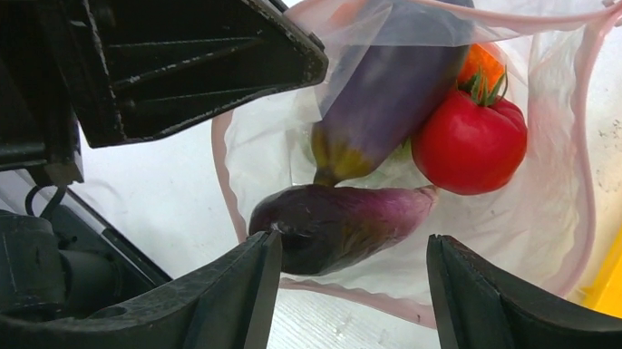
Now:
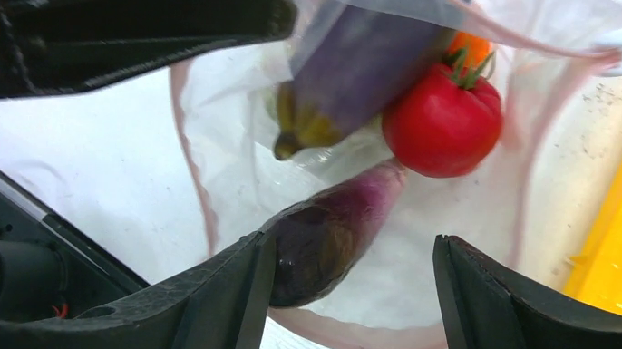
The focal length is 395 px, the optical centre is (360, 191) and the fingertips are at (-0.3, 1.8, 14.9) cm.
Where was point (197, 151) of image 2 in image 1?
[236, 182]
